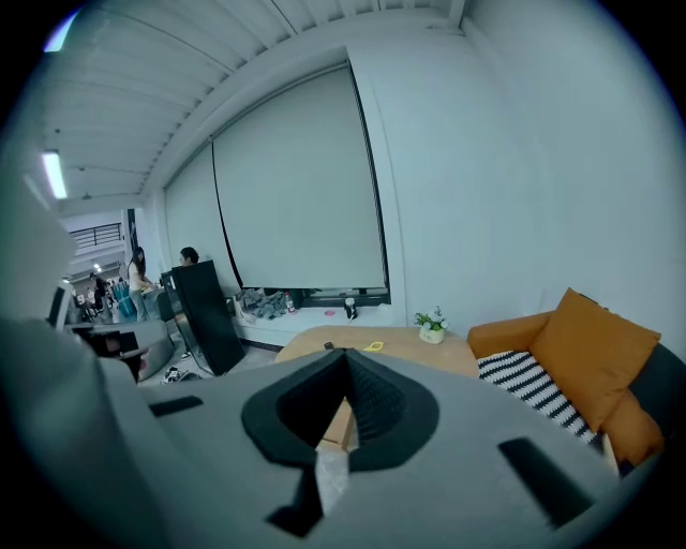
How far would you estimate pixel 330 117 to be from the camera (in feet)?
3.247

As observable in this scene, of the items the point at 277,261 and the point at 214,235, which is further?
the point at 214,235

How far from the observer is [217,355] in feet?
3.693

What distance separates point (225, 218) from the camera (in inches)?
60.90

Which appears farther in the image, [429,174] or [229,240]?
[229,240]

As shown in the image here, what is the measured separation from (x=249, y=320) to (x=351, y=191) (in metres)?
1.452

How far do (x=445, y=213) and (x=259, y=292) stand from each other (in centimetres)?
174.5

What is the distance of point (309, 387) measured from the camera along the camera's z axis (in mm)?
70

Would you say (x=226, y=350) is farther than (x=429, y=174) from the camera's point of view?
Yes

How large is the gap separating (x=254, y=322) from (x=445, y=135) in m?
2.089

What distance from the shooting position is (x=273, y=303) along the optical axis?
59.41 inches

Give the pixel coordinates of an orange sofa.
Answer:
[585, 343]

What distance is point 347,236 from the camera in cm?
116.9

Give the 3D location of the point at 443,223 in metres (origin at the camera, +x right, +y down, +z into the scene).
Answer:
(0.557, -0.253, 0.833)

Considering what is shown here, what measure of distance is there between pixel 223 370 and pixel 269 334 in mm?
573

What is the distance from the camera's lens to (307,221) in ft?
4.092

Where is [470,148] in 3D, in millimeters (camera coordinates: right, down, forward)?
(717, -690, 673)

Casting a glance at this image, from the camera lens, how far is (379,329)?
936 millimetres
